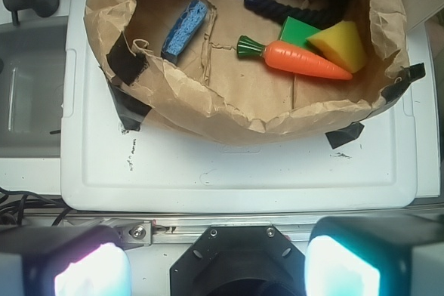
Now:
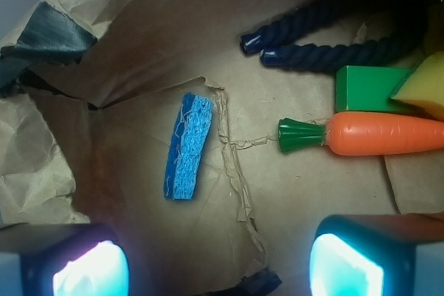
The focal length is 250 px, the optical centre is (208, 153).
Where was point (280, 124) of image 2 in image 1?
[240, 38]
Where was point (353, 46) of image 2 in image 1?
[295, 8]
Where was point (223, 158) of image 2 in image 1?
[202, 47]
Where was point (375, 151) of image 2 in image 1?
[288, 67]
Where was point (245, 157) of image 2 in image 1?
[215, 53]
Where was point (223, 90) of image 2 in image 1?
[216, 9]
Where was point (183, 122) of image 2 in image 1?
[187, 12]
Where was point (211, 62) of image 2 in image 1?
out of view
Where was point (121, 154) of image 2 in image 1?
[140, 27]
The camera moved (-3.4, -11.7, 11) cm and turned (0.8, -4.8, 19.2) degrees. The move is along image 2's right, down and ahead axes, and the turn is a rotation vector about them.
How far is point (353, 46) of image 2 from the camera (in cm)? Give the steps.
Same point in image 1: (295, 8)
Lens distortion: too large to triangulate
Estimated depth ≈ 15.9 cm
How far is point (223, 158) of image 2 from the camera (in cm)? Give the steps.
Same point in image 1: (202, 47)
Lens distortion: small
Corrected for the turn = (202, 47) rotated by (-0.8, 4.8, -19.2) degrees = (189, 56)
Parallax in y = 56 - 158 = -102 px
Pixels from centre = 56 - 153 = -97 px
Depth = (focal length * move down - pixels from centre * move ahead) / parallax = (250 * (-11.7) - (-97) * 11) / (-102) = (-2925 - (-1067)) / (-102) = -1858 / (-102) = 18.2 cm
